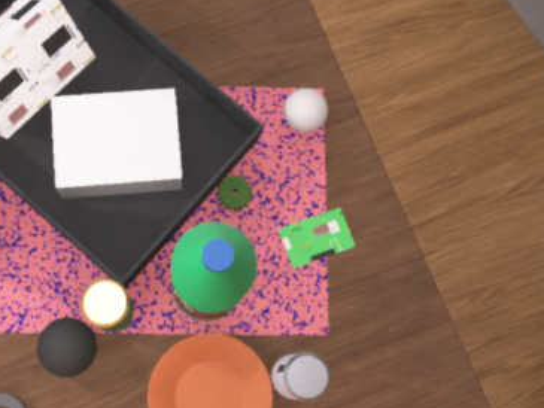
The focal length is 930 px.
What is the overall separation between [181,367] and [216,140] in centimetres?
29.1

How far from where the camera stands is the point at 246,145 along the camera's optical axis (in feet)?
3.753

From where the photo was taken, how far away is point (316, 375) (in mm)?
1044

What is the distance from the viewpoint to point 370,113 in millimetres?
2017

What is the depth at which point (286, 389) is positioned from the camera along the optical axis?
104.1 centimetres

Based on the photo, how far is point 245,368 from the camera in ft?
3.802

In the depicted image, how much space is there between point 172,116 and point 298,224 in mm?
216

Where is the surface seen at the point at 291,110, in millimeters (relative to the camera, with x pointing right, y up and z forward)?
(25, 118, 1186)

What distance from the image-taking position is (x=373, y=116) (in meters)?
2.016

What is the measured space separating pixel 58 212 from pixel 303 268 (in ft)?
1.046

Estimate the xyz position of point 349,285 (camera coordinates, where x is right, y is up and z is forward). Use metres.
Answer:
(0.098, -0.103, 1.202)

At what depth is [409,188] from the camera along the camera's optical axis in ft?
6.548

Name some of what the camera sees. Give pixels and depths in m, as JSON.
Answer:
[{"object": "plate", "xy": [209, 398], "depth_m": 1.154}, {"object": "ball", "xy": [306, 110], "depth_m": 1.179}]

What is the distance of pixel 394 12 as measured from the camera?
206.5 cm
